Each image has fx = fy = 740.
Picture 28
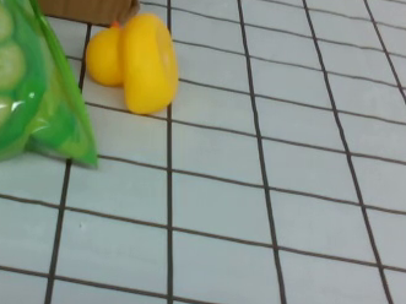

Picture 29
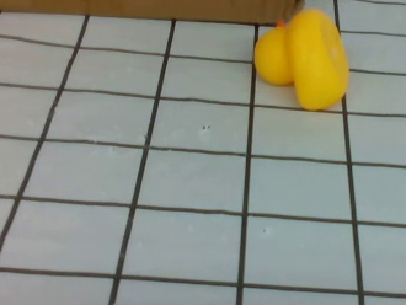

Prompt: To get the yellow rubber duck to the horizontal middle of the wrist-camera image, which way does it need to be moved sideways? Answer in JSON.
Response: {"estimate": "left"}

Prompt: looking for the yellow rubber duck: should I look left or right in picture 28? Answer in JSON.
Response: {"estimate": "left"}

